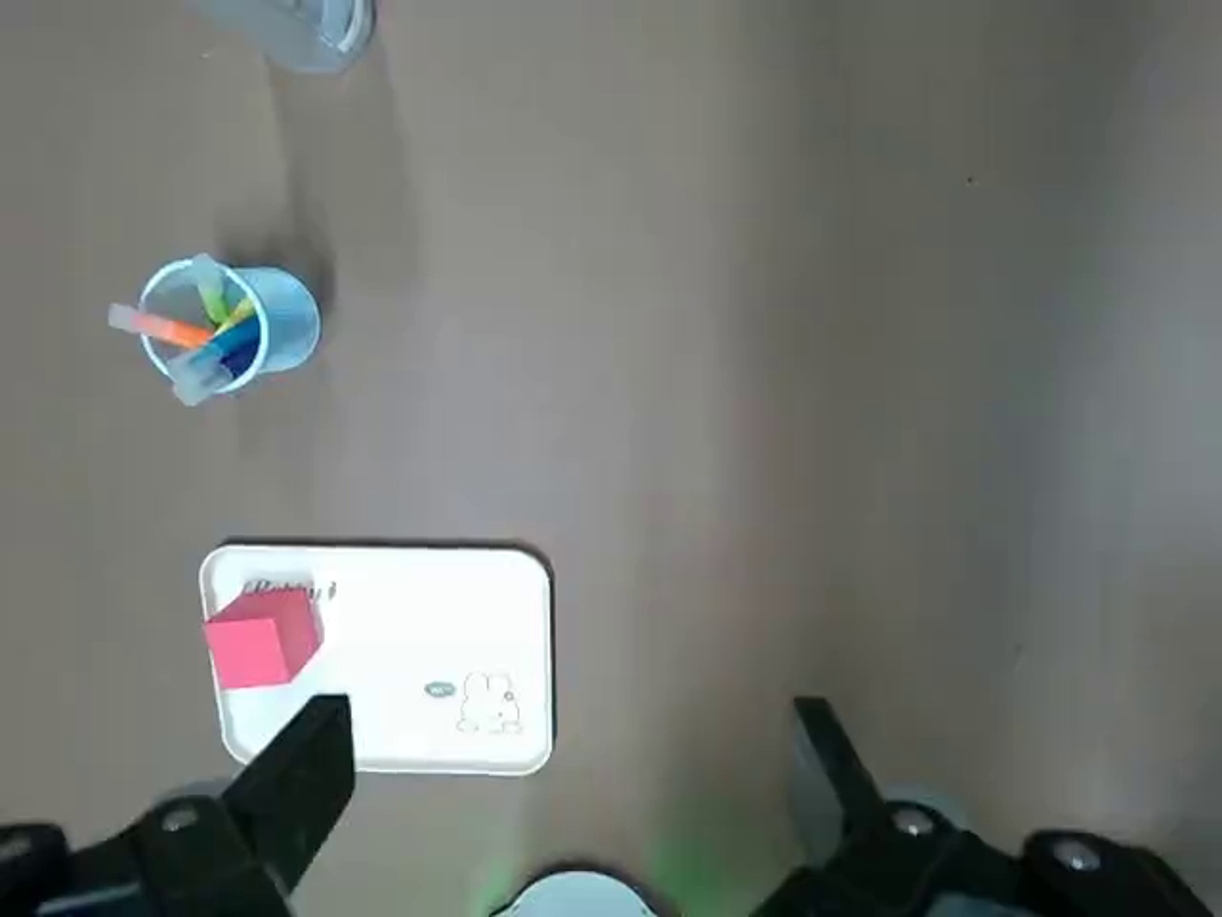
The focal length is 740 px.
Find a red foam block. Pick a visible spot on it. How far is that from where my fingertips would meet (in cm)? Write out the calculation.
Where the fingertips would meet: at (575, 709), depth: about 15.6 cm
Red foam block: at (264, 635), depth: about 59.1 cm
Ahead = object depth - fingertip depth = 59.1 - 15.6 = 43.5 cm
Right of the fingertips: about -27.2 cm
Down from the fingertips: about 8.3 cm
Total distance = sqrt(ahead^2 + right^2 + down^2) = sqrt(43.5^2 + (-27.2)^2 + 8.3^2) = 52.0 cm
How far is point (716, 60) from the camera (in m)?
0.535
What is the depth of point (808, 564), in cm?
63.3
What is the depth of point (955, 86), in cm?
53.6
